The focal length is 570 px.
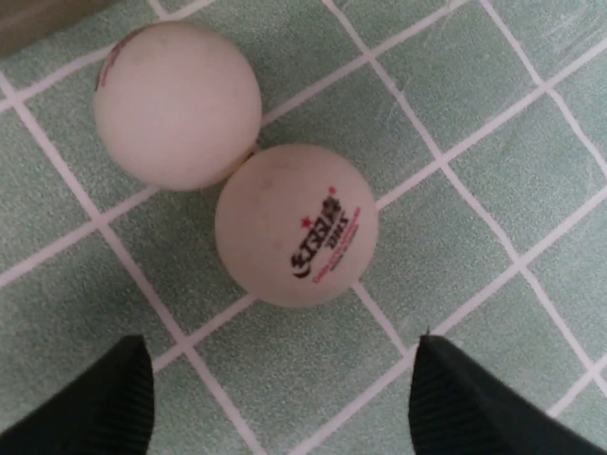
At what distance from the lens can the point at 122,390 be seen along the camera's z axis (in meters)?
0.095

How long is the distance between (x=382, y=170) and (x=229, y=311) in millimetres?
63

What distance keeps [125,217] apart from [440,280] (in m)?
0.091

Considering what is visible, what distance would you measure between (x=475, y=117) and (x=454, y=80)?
14 millimetres

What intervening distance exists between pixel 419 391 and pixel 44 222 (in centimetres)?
9.9

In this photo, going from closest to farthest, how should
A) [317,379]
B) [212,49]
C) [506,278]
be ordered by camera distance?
[212,49]
[317,379]
[506,278]

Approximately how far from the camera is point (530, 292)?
0.176m

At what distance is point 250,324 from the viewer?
15.1 cm

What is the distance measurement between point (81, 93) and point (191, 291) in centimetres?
6.1

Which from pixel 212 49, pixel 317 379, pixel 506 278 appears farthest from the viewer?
pixel 506 278

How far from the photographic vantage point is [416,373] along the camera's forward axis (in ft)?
0.384

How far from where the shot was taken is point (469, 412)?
9.1cm

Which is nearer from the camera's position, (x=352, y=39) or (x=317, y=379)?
(x=317, y=379)

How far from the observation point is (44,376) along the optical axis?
0.135m

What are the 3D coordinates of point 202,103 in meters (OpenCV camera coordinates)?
(-0.022, -0.027, 0.124)

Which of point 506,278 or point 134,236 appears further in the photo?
point 506,278

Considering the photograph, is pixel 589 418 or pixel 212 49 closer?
pixel 212 49

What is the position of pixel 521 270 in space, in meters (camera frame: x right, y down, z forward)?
(0.066, 0.013, 0.177)

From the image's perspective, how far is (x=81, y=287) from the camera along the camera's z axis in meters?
0.141

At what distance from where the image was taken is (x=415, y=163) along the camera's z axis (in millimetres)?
176

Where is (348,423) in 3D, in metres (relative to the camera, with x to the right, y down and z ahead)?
(0.012, 0.052, 0.153)

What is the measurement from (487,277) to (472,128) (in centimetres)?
4.7

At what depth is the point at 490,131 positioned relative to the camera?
186mm
